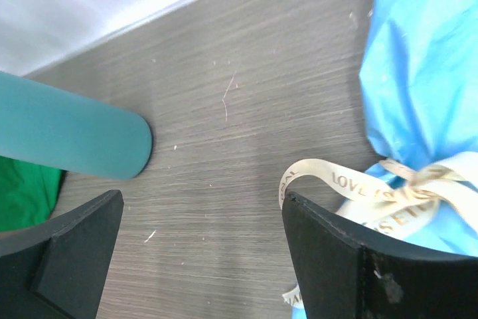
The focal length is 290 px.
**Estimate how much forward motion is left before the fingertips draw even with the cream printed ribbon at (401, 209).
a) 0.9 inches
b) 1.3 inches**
a) 0.9 inches

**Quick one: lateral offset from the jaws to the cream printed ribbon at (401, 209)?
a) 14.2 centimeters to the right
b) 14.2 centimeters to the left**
a) 14.2 centimeters to the right

